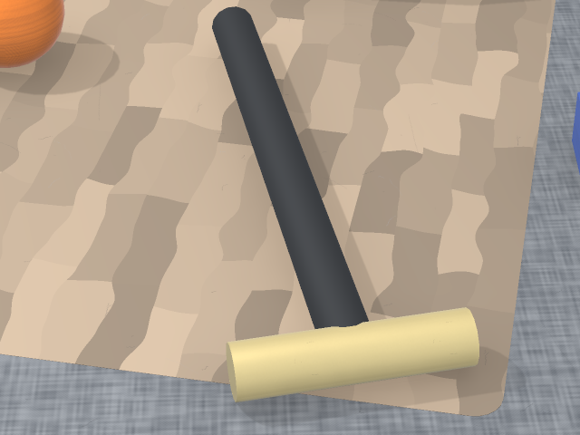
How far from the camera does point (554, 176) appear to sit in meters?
0.832

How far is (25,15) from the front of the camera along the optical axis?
88.6 cm

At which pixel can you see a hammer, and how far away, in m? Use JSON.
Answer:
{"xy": [319, 263], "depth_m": 0.733}

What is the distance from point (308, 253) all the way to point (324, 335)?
6.3 centimetres

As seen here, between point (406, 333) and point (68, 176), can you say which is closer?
point (406, 333)

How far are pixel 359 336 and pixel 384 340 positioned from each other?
0.037ft

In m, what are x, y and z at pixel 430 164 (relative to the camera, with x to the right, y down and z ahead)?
(0.075, -0.029, 0.841)

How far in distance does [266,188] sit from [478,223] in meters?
0.113

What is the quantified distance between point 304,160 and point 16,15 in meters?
0.198

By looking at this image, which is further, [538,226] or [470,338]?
[538,226]

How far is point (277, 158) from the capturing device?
0.804 metres

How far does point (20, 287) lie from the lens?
2.495 ft

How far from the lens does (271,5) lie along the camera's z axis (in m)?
0.981

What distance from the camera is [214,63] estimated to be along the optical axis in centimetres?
92.6

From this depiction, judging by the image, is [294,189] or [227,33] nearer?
[294,189]

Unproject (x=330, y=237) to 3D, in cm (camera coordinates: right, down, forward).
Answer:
(1.9, 1.0, 75.2)

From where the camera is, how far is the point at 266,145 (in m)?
0.816

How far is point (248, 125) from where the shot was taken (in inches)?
33.17
